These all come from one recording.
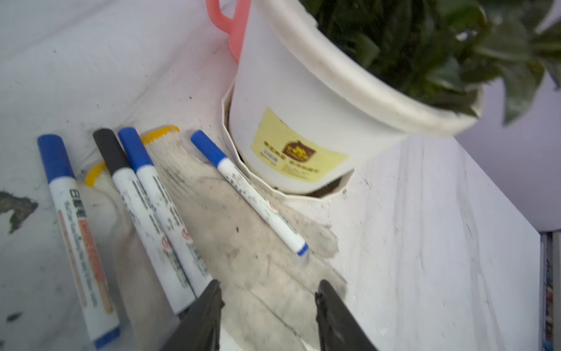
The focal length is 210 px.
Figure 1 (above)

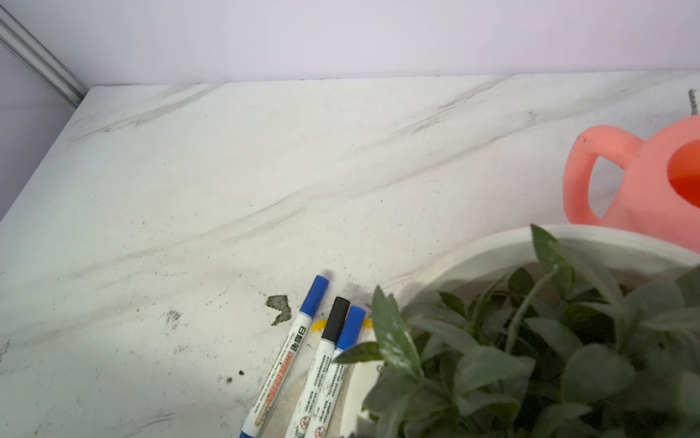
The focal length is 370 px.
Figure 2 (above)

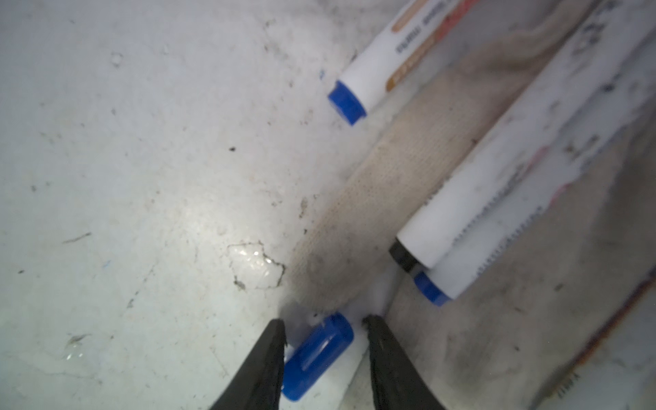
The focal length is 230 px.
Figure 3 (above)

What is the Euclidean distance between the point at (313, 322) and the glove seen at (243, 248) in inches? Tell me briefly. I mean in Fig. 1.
About 3.1 inches, straight-line.
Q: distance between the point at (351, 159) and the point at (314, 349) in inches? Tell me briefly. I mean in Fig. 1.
My estimate is 5.6 inches.
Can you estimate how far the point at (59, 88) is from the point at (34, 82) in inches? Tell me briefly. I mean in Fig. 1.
I'd say 0.6 inches.
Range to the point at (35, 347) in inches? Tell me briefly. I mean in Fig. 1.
Around 4.3 inches.
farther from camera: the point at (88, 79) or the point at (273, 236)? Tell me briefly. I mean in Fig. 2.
The point at (88, 79) lies farther out.
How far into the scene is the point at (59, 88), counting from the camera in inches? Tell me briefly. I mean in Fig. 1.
That's 6.5 inches.
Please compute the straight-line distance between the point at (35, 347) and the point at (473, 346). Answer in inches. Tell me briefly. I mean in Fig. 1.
My estimate is 14.8 inches.
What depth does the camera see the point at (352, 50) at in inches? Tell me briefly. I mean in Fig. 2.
I'd say 16.8 inches.
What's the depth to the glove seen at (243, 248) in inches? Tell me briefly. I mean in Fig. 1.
6.7 inches or so.
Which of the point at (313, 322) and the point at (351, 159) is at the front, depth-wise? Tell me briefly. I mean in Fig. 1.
The point at (351, 159) sits closer.
